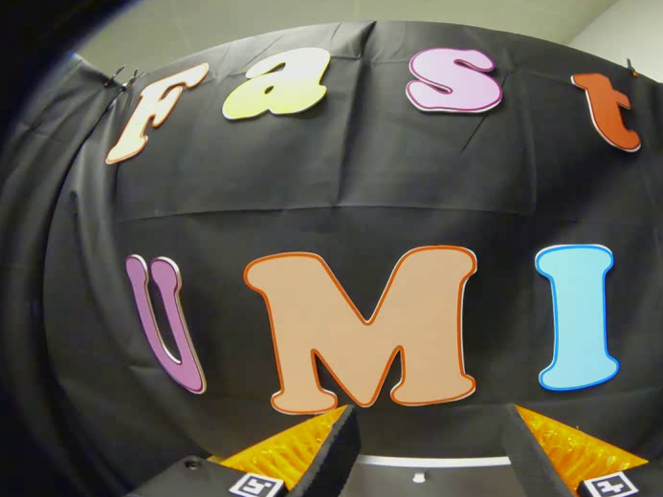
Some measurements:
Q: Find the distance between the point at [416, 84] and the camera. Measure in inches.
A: Roughly 18.8 inches.
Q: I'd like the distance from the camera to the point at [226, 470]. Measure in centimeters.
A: Roughly 7.2 centimeters.
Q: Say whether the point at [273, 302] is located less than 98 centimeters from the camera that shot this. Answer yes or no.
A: Yes.
